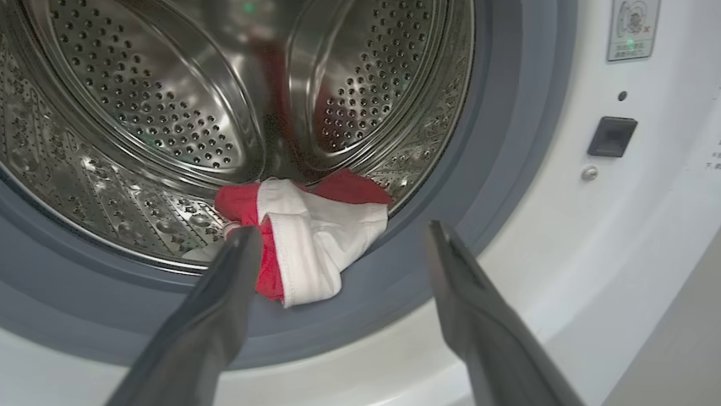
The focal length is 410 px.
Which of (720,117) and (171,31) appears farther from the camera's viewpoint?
(171,31)

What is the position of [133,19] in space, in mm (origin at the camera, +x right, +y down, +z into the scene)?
(-260, -211, 461)

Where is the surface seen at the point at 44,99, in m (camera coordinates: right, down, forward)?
(-0.355, -0.116, 0.450)

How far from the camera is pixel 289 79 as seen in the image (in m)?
0.513

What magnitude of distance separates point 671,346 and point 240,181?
0.816 meters

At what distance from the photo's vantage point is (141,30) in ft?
1.539

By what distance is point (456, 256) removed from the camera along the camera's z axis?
9.0cm

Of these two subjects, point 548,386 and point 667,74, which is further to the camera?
point 667,74

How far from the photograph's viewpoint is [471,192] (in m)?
0.225

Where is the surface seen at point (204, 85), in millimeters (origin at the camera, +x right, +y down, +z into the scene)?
(-195, -146, 511)

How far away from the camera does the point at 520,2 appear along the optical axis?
0.560 ft

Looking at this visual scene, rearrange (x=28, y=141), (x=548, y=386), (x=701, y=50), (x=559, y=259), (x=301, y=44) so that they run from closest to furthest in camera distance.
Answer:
(x=548, y=386) < (x=701, y=50) < (x=559, y=259) < (x=28, y=141) < (x=301, y=44)

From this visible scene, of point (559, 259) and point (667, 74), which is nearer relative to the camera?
point (667, 74)

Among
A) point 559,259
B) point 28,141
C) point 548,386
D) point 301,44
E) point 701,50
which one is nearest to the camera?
point 548,386

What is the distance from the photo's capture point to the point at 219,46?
48.6 cm

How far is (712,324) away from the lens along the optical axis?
2.697 ft

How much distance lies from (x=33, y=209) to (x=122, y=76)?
0.301 m

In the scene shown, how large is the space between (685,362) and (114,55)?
3.330 ft

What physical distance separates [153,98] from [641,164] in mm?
518

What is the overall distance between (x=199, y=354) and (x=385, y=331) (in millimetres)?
203

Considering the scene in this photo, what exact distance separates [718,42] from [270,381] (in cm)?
30.4

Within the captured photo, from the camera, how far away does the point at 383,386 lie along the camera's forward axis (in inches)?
11.30

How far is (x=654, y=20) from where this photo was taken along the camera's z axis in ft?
0.610
